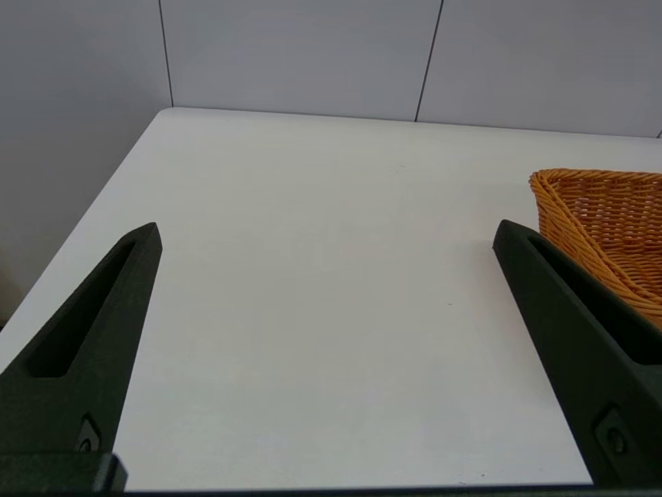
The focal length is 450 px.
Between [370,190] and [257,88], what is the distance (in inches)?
10.67

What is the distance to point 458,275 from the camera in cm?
45.3

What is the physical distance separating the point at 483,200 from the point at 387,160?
0.454ft

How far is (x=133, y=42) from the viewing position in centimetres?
63.0

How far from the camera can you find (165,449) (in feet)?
0.927

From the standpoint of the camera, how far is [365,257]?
457mm

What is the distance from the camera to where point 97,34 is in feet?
2.038

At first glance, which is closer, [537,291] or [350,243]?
[537,291]

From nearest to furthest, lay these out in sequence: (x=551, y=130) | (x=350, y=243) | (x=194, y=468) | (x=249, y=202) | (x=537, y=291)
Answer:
(x=537, y=291), (x=194, y=468), (x=350, y=243), (x=249, y=202), (x=551, y=130)

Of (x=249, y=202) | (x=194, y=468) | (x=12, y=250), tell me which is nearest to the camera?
(x=194, y=468)

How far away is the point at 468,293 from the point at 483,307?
0.066 feet

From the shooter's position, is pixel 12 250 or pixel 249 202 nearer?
pixel 249 202

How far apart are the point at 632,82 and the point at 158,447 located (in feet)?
2.647

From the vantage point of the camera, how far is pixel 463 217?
1.752ft

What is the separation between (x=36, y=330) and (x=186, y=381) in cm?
13.2

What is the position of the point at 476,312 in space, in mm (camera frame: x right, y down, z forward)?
(132, 59, 416)

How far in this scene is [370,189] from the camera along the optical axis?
558mm

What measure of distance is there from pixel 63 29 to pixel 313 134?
389 mm

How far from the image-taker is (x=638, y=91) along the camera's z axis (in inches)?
28.11

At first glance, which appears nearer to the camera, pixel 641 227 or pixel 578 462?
pixel 578 462

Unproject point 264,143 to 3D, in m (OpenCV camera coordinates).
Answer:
(-0.094, -0.146, 0.619)

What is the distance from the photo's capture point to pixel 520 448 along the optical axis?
1.041ft

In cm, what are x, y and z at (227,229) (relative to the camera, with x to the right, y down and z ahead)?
(-10.9, -2.0, 46.5)
